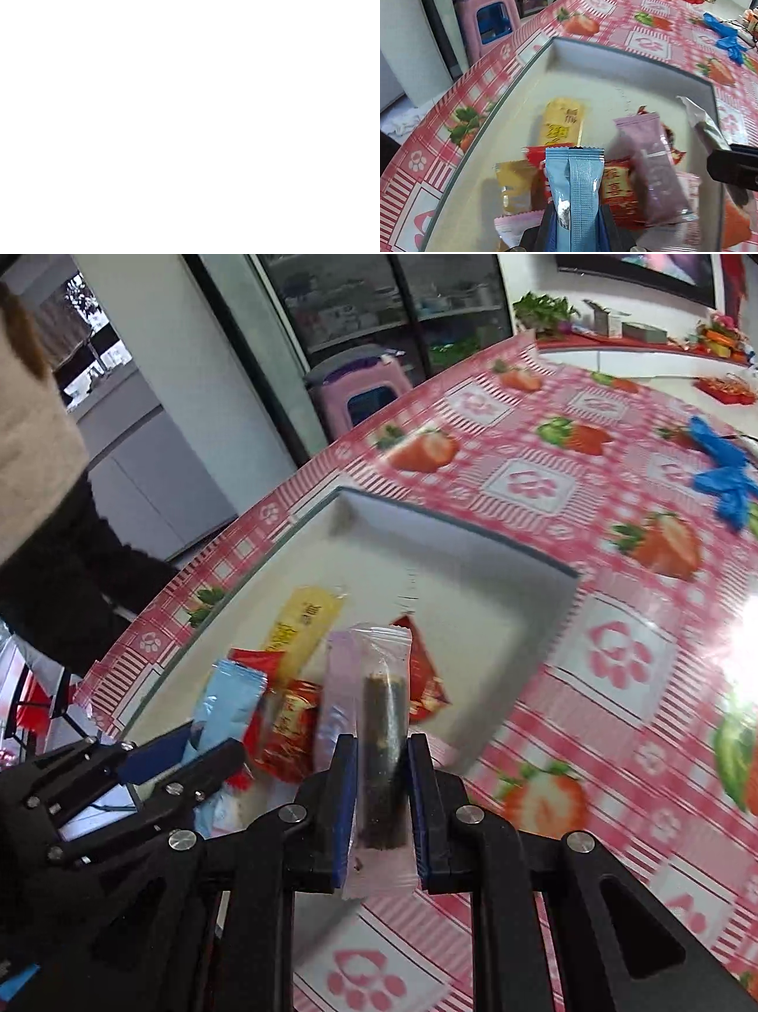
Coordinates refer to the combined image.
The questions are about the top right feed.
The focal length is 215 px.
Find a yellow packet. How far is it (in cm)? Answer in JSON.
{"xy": [563, 126], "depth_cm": 18.5}
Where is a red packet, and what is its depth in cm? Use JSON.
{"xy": [617, 195], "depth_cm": 14.1}
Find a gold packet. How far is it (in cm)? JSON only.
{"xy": [515, 188], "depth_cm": 15.0}
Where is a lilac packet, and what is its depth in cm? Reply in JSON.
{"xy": [655, 171], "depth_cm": 14.3}
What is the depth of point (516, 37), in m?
0.213
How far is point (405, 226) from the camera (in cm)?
13.1
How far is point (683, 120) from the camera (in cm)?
21.4
